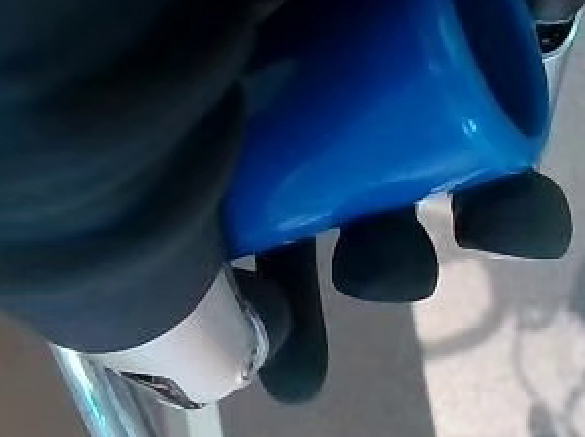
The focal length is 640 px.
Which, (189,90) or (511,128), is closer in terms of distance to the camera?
(189,90)

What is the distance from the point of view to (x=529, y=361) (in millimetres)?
487

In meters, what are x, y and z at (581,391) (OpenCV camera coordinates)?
(0.221, 0.131, 0.471)

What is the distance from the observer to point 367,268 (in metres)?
0.127

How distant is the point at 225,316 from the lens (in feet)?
0.324

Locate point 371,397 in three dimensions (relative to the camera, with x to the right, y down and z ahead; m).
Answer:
(0.072, 0.161, 0.561)

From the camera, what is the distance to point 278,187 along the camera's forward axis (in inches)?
3.72

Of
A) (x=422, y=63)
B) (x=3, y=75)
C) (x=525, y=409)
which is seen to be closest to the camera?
(x=3, y=75)

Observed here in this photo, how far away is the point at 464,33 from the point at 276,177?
32 millimetres

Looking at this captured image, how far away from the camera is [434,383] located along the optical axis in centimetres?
52.8

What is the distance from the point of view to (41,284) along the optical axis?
2.61 inches

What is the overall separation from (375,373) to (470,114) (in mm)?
500

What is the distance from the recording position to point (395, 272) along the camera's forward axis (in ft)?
0.415

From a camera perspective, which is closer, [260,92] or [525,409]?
[260,92]

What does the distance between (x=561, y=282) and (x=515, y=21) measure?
42.4 centimetres

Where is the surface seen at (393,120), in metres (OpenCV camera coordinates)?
(0.013, -0.012, 0.086)

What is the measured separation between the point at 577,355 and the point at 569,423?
0.056 meters

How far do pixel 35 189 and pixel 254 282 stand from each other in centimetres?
6.2

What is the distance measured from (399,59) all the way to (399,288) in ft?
0.181

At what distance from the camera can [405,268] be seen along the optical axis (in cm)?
12.7

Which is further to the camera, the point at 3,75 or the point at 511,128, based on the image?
the point at 511,128

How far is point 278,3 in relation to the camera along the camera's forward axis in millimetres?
93

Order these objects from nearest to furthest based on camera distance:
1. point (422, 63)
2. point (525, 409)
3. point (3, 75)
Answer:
1. point (3, 75)
2. point (422, 63)
3. point (525, 409)
